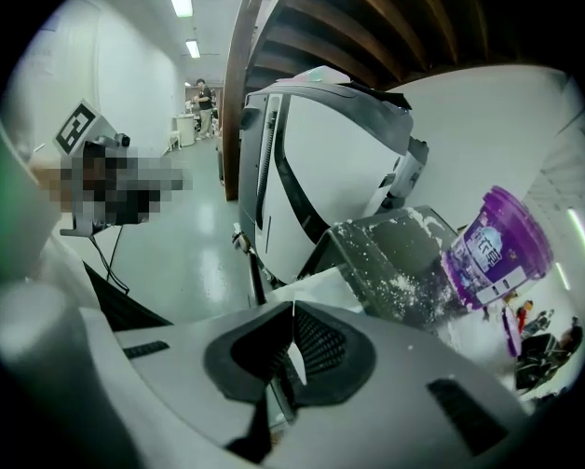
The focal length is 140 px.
The spot at pixel (x=256, y=113) and the black table at (x=387, y=267) differ in depth, and the closer of them is the black table at (x=387, y=267).
Of the spot at pixel (x=260, y=193) and the spot at pixel (x=296, y=214), nearest the camera position is the spot at pixel (x=296, y=214).
Measured in 3D, the distance from the spot at pixel (x=215, y=285) to the spot at pixel (x=260, y=193) is 28 inches.
From the lens, the spot at pixel (x=215, y=285) is about 34 inches away.
Looking at the spot at pixel (x=297, y=115) and the spot at pixel (x=255, y=234), the one further back is the spot at pixel (x=255, y=234).
